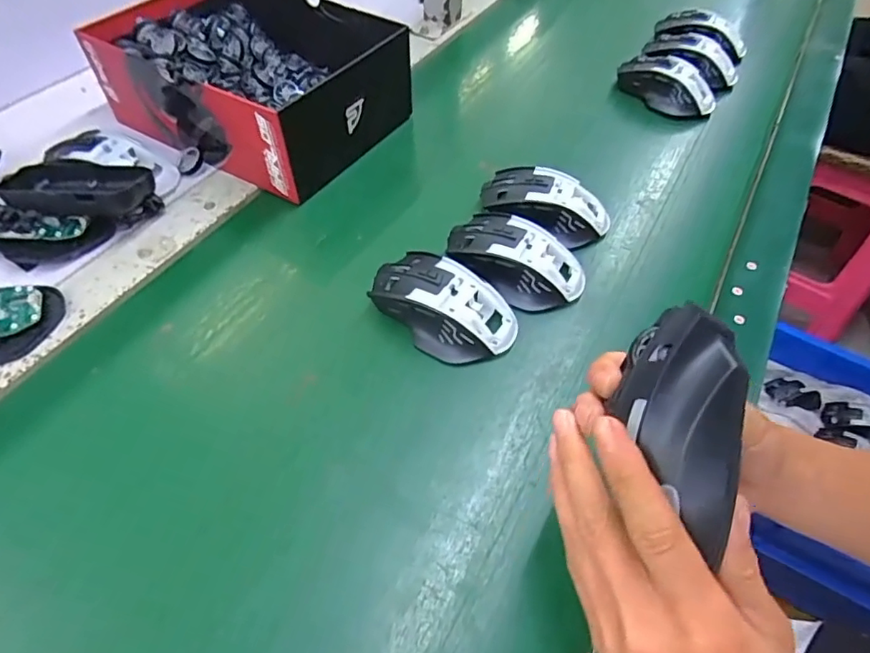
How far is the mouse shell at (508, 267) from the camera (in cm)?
44.6
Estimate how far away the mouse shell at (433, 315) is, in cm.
41.5
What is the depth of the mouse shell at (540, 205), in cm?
48.9
